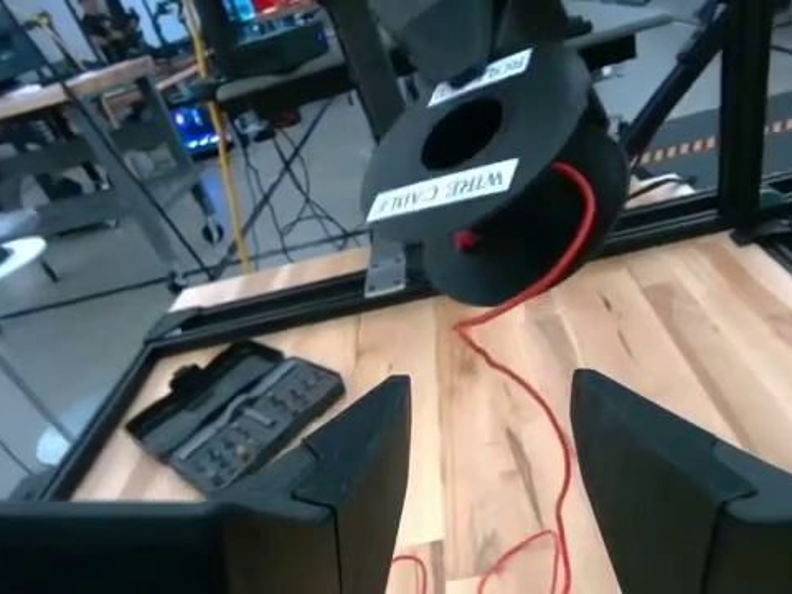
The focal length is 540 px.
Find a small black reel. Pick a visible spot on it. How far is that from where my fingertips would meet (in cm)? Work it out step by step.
Where the fingertips would meet: at (499, 395), depth ≈ 11.0 cm
Small black reel: at (466, 195), depth ≈ 12.9 cm
Ahead = object depth - fingertip depth = 12.9 - 11.0 = 1.9 cm
Right of the fingertips ≈ -0.6 cm
Down from the fingertips ≈ -4.5 cm
Distance = √(ahead² + right² + down²) = √(1.9² + (-0.6)² + (-4.5)²) = 4.9 cm
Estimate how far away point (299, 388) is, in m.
0.528
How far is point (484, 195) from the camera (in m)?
0.126
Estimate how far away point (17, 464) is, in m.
1.786
